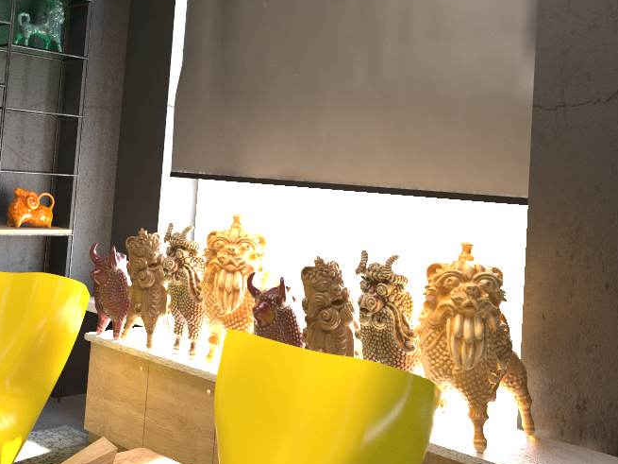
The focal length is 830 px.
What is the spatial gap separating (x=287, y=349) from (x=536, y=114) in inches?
51.1

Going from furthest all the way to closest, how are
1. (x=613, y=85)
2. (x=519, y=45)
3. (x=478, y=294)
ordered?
1. (x=519, y=45)
2. (x=613, y=85)
3. (x=478, y=294)

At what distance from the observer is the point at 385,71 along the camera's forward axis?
370cm

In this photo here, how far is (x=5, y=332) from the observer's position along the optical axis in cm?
337

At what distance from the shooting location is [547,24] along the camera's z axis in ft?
9.76

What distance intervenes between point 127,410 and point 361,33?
203 cm

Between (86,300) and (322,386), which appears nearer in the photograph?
(322,386)

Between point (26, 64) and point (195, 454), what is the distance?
2433 millimetres

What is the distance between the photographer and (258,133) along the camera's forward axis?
4.17 m

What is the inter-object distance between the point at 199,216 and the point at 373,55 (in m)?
1.66

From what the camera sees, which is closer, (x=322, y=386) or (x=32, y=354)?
(x=322, y=386)

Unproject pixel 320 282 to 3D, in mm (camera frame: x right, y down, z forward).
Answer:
(40, 179, 3095)

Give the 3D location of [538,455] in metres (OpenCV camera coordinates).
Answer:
(0.72, 0.69, 2.78)

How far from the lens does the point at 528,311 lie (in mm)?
3050

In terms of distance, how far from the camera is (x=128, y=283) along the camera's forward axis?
397 cm

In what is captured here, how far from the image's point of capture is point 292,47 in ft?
13.3

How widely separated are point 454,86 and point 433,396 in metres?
1.58

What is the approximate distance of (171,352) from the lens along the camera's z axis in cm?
380

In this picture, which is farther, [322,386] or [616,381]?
[616,381]

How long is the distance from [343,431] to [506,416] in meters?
1.14

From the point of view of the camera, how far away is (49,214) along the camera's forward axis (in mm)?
4671

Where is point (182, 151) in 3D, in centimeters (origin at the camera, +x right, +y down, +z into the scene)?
(-70, -44, 461)

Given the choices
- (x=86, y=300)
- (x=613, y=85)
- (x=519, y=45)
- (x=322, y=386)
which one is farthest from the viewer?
(x=86, y=300)
